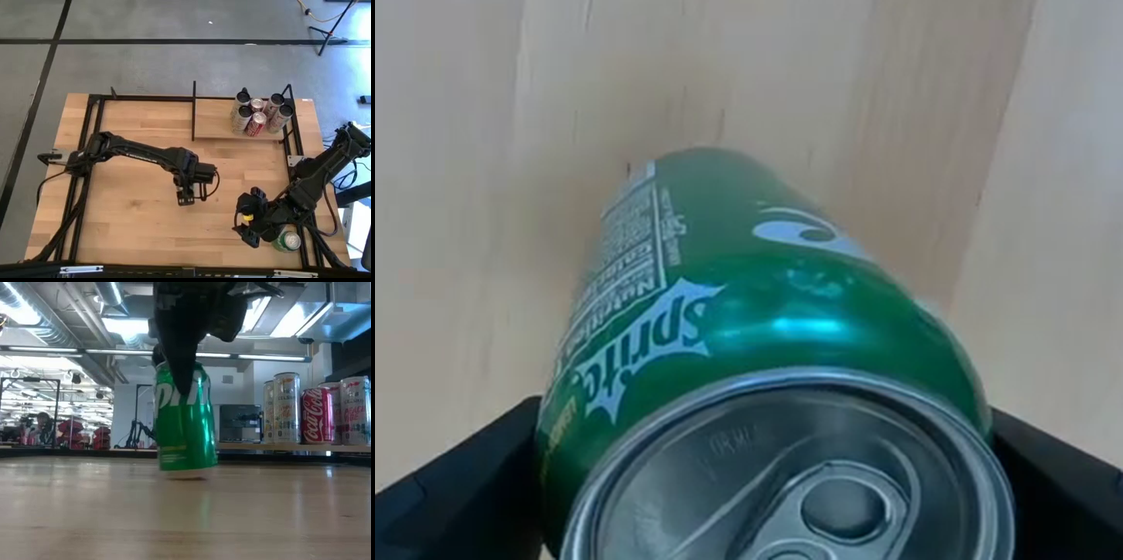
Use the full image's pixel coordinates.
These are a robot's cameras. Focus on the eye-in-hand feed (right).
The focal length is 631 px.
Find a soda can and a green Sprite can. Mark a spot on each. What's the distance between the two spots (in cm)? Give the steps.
Soda can: at (550, 467), depth ≈ 7.8 cm
Green Sprite can: at (760, 364), depth ≈ 6.7 cm
Offset across the image ≈ 2.8 cm
Depth offset = 7.8 − 6.7 = 1.1 cm
Distance = √(offset across the image² + depth offset²) = √(2.8² + 1.1²) = 3.0 cm
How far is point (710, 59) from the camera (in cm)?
17.4
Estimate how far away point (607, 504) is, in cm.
7.0
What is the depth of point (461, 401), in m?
0.198
